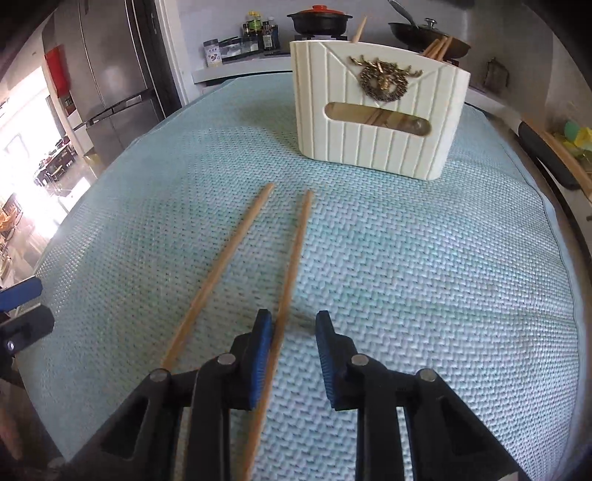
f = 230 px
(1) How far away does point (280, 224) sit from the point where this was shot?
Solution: 6.9 in
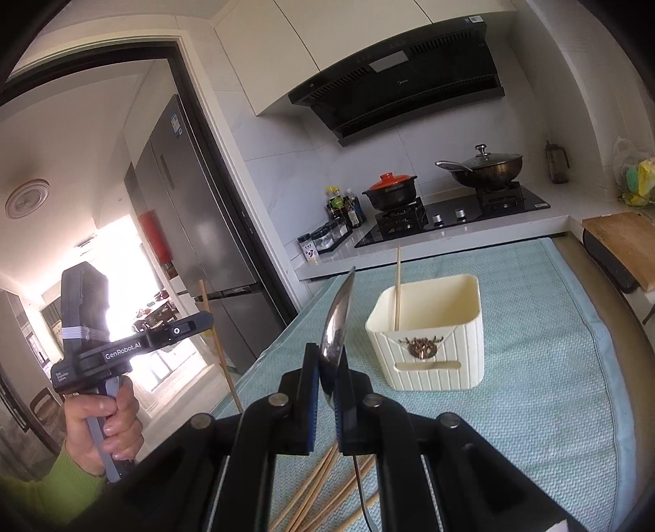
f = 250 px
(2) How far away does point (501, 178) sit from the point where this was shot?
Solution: 25.8 in
